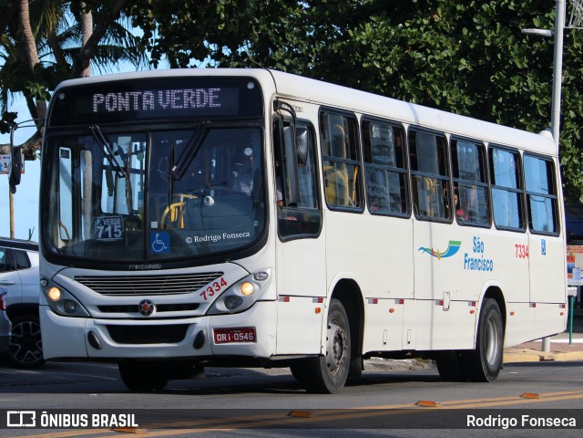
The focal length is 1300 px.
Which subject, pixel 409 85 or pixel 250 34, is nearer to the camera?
pixel 250 34

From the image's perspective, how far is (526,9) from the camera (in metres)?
27.0

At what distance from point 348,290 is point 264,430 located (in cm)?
474

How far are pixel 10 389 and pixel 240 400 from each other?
12.5ft

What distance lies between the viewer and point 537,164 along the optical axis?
19000 millimetres

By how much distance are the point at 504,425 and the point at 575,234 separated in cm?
3976

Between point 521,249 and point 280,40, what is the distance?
8.06 metres

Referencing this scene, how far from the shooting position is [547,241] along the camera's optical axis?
62.3 feet

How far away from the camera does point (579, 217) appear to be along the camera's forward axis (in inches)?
1948

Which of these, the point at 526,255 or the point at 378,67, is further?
the point at 378,67

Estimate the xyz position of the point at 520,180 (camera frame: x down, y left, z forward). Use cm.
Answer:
(-54, -322, 1830)

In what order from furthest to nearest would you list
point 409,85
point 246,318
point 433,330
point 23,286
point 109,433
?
point 409,85, point 23,286, point 433,330, point 246,318, point 109,433

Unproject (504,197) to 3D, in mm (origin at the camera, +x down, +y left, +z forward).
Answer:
(-291, -2887, 17656)

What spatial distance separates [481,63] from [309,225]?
14.4 m

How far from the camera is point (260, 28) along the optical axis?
22672 millimetres

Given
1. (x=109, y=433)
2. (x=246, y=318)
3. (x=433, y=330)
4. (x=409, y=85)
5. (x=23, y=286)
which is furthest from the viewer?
(x=409, y=85)

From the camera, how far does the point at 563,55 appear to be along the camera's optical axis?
1060 inches

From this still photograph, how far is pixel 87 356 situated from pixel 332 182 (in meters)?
3.09

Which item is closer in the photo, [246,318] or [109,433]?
[109,433]

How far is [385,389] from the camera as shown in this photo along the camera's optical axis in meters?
14.9

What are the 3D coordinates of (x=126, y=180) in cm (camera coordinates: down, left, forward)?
(-37, 160, 1258)

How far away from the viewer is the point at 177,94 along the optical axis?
12758mm

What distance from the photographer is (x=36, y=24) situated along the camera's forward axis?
3809cm
